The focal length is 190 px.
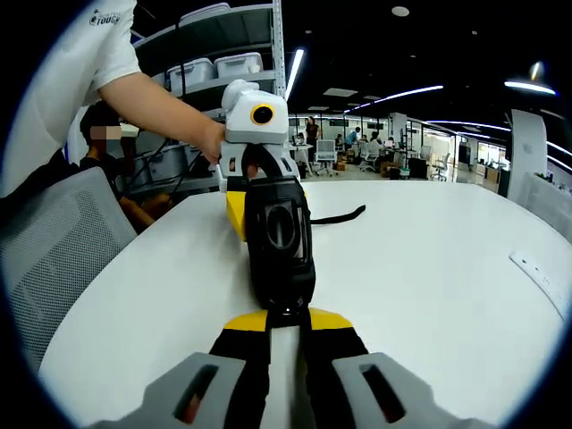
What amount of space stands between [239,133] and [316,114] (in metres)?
5.885

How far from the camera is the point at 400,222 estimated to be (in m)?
0.248

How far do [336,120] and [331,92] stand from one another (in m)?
0.960

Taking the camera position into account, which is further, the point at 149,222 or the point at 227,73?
the point at 227,73

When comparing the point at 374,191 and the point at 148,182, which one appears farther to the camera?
the point at 148,182

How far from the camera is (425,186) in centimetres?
45.8

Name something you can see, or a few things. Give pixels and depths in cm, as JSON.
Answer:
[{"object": "case", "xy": [279, 234], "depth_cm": 11.8}]

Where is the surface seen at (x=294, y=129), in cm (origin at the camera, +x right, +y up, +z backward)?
(15.0, 269.0, -512.4)

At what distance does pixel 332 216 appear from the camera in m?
0.261

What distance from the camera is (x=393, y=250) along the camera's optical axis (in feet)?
0.606

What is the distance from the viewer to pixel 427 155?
397.5 cm

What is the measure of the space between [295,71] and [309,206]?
3754 mm

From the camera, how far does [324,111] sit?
5.024 m

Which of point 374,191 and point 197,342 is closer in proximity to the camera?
point 197,342

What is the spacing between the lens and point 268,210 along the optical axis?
0.122m

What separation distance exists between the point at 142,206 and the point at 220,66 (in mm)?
956

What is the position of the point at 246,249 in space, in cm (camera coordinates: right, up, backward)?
(-4.9, -3.3, -21.0)

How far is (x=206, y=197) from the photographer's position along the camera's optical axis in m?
0.452
